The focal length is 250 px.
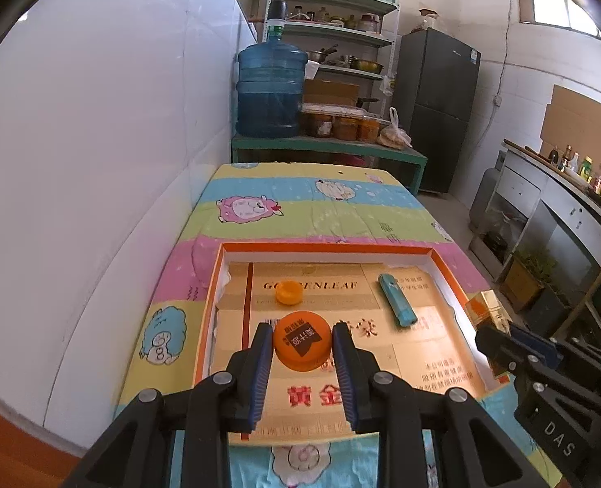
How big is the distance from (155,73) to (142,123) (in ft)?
0.26

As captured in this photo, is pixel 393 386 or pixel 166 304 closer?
pixel 393 386

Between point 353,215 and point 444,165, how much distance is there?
195.9cm

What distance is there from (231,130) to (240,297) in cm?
77.1

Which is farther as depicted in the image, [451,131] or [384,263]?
[451,131]

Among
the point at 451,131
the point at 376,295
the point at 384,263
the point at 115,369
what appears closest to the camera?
the point at 115,369

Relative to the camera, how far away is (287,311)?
258 millimetres

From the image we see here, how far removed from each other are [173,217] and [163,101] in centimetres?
18.3

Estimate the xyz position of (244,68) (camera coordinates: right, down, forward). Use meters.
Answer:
(-0.205, -0.648, 0.741)

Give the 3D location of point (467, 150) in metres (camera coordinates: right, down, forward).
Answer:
(1.509, -0.892, 1.810)

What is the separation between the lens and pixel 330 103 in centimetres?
95.8

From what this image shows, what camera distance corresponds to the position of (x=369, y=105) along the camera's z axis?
187.1 cm

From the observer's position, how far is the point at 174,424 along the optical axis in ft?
0.19

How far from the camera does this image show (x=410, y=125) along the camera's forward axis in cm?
167.5

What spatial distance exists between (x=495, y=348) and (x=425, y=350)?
0.14 meters

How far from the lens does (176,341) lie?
0.718 ft

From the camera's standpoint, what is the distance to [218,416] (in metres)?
0.06

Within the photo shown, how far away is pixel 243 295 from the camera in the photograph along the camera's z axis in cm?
27.2

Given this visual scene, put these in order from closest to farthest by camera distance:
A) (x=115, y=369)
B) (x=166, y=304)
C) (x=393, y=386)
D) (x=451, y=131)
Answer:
1. (x=393, y=386)
2. (x=115, y=369)
3. (x=166, y=304)
4. (x=451, y=131)

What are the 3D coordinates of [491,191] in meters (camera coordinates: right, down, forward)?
(1.258, -0.382, 1.290)

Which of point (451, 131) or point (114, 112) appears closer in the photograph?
point (114, 112)

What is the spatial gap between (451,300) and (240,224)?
33.8 cm

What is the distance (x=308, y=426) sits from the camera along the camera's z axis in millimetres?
166
